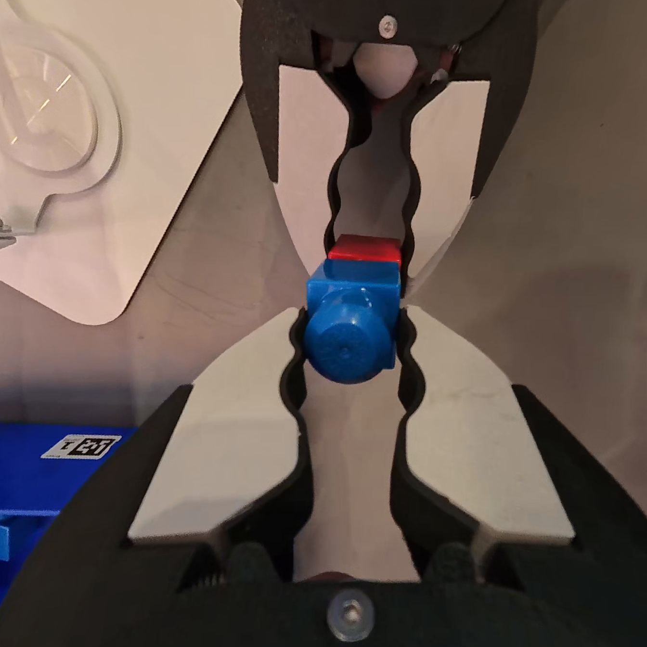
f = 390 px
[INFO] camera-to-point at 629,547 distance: 2.1 inches
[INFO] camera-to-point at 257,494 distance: 2.6 inches
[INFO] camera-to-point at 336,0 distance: 4.9 inches
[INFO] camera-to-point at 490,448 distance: 2.8 inches
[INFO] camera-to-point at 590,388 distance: 11.2 inches
